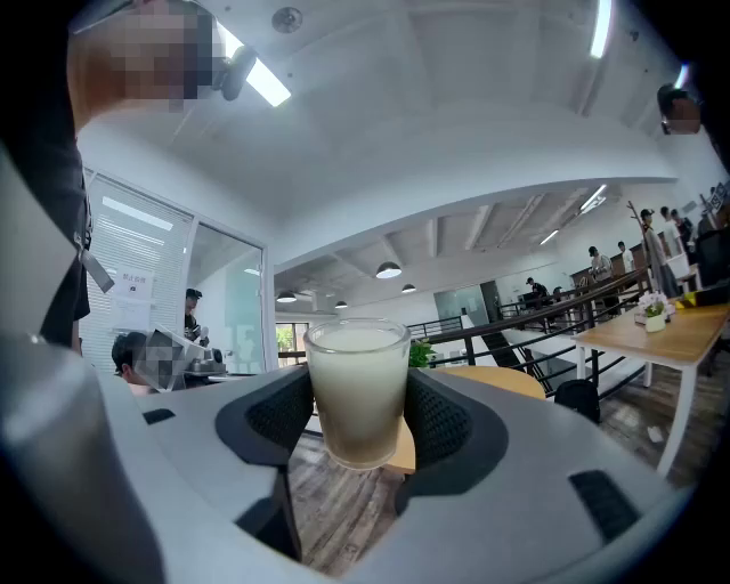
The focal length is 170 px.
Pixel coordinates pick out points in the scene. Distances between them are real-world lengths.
Measure how far point (430, 234) and point (374, 162) are from each other.
Approximately 3.66 metres.

Which is at less depth: point (430, 234) or point (441, 254)?
Point (430, 234).

nearer the camera? point (350, 181) or point (486, 169)
Point (486, 169).

camera to point (221, 338) distance pls
Approximately 1.43 metres.

please estimate depth for point (374, 162)
Approximately 1.87 metres.

Camera distance of point (299, 309)?
Approximately 5.89 metres.

